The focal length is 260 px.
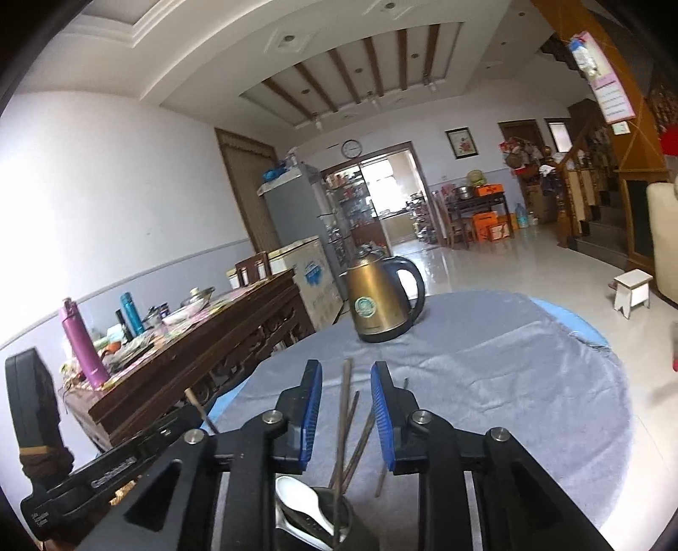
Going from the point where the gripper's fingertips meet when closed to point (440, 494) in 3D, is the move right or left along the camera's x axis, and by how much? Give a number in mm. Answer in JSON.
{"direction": "right", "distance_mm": 23}

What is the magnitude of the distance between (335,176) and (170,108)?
3321 millimetres

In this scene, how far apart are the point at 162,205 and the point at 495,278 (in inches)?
118.99

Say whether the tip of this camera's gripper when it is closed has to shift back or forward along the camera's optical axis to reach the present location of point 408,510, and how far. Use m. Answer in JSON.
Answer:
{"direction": "forward", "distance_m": 0.087}

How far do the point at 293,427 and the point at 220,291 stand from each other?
2219 mm

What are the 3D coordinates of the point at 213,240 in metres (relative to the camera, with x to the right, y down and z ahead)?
(-1.155, -0.521, 2.072)

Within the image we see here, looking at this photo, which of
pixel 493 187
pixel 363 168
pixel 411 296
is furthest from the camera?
pixel 363 168

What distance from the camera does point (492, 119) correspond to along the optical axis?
3.39 meters

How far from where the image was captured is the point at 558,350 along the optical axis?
340 mm

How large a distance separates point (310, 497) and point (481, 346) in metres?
0.42

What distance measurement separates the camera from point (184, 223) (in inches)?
69.66

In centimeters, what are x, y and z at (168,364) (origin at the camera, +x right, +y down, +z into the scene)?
(-39.8, 14.8, 48.2)

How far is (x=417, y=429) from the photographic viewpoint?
74mm

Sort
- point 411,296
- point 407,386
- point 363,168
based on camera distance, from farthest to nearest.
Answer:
point 363,168 → point 411,296 → point 407,386

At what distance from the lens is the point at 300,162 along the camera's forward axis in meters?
2.86

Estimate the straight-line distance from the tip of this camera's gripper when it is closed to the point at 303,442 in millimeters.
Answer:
59

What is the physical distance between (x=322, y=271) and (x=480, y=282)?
161.3cm

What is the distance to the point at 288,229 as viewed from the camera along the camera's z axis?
312.2cm

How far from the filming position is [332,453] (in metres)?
0.35

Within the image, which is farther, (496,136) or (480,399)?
(496,136)

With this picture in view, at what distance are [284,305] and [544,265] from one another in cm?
251.3

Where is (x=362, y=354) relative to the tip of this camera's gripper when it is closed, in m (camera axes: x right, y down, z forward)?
(0.044, 0.097, 0.484)

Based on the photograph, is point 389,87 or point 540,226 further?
point 540,226

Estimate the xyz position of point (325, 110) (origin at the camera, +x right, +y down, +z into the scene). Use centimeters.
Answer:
(-27.3, -290.6, 324.1)

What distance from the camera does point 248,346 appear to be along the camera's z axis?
0.78 meters

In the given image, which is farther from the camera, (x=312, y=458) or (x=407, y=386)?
(x=407, y=386)

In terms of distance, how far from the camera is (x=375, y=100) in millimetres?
2520
